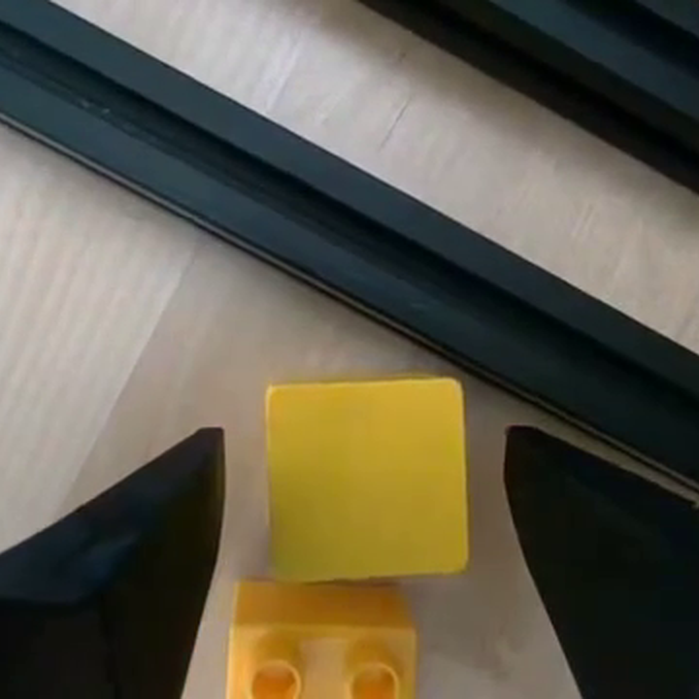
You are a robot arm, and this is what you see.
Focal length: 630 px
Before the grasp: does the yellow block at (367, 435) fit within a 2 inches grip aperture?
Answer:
yes
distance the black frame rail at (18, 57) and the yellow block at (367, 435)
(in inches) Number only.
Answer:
3.5
